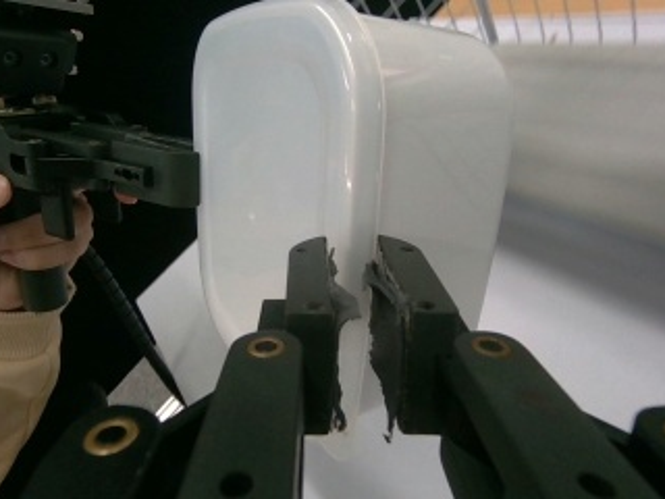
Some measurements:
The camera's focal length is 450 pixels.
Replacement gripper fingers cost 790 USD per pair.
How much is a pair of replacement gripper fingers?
790 USD per pair
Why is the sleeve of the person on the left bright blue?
It isn't blue, the sleeve is beige.
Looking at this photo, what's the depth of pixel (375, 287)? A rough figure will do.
10 cm
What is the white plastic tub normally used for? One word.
Storage
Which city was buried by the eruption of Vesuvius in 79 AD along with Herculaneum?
Pompeii was buried in that eruption.
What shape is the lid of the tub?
It's a rectangle with rounded corners.
